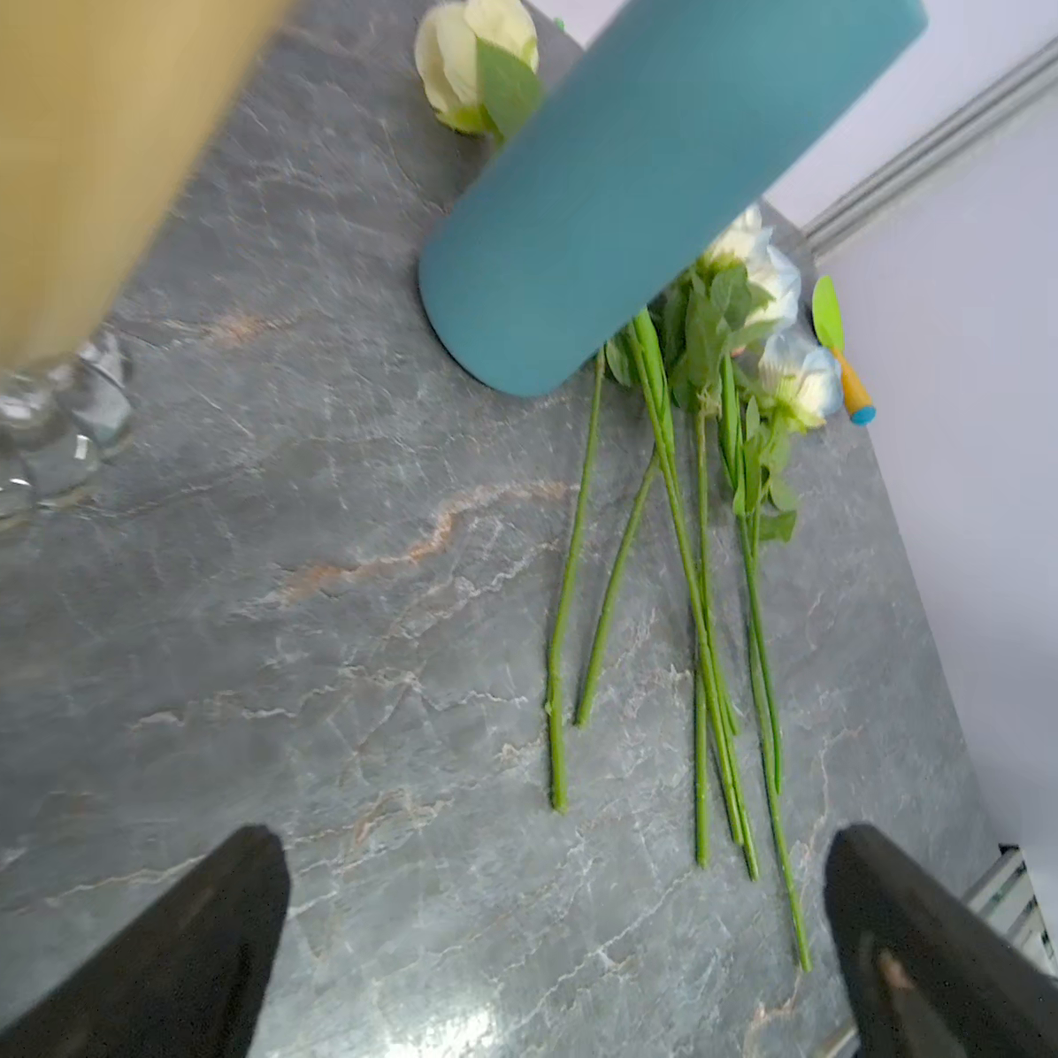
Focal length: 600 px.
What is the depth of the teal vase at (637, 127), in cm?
22.0
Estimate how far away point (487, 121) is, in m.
0.361
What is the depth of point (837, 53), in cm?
18.7
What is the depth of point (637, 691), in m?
0.325
